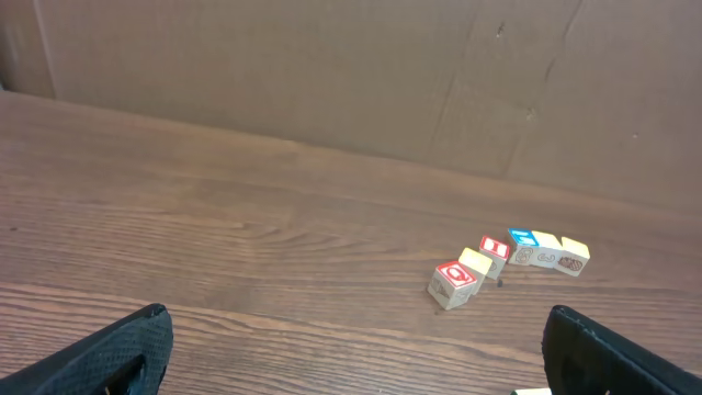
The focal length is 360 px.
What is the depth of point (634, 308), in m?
0.385
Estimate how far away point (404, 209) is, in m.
0.478
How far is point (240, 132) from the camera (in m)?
0.605
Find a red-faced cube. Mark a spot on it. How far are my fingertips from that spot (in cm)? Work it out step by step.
Where the fingertips would meet: pixel (348, 324), depth: about 9.5 cm
Red-faced cube: pixel (452, 284), depth: about 32.2 cm
Ahead = object depth - fingertip depth = 32.2 - 9.5 = 22.7 cm
Right of the fingertips: about 9.2 cm
Down from the fingertips: about 4.4 cm
Total distance = sqrt(ahead^2 + right^2 + down^2) = sqrt(22.7^2 + 9.2^2 + 4.4^2) = 24.9 cm
